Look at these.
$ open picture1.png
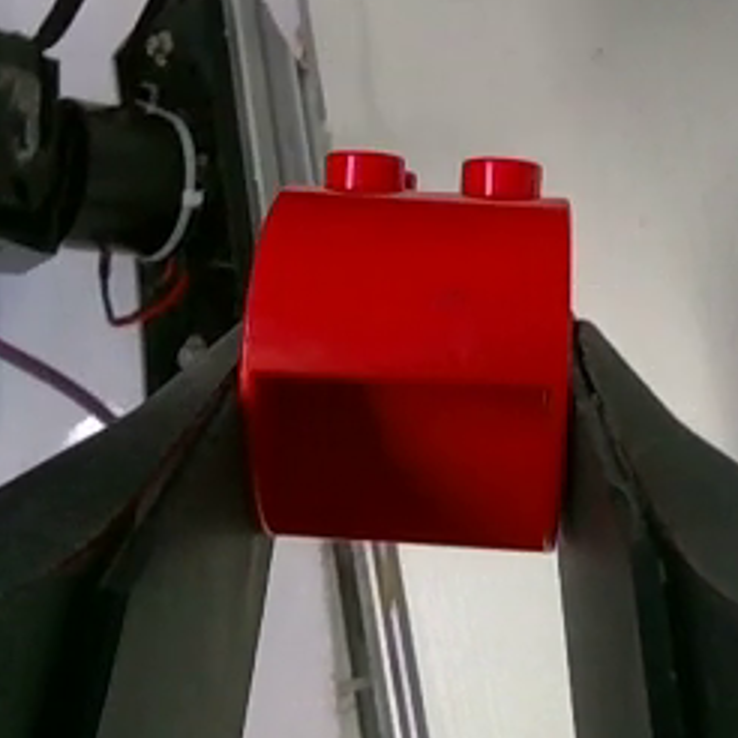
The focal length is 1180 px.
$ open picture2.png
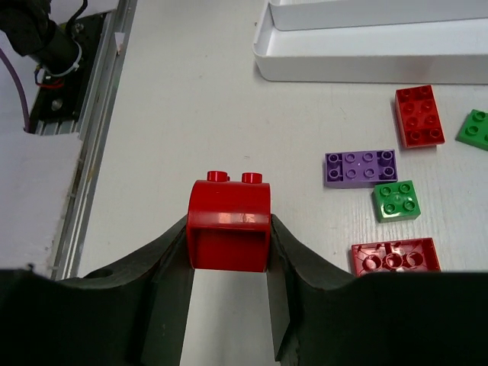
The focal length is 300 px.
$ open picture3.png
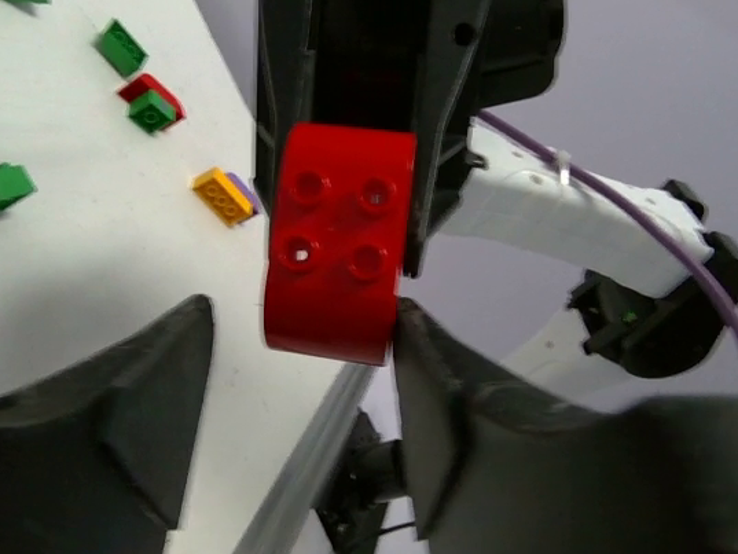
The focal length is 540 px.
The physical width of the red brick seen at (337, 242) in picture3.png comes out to 3.3 cm.
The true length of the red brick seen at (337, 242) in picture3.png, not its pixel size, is 5.9 cm.
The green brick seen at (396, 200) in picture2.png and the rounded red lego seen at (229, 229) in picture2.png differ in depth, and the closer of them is the rounded red lego.
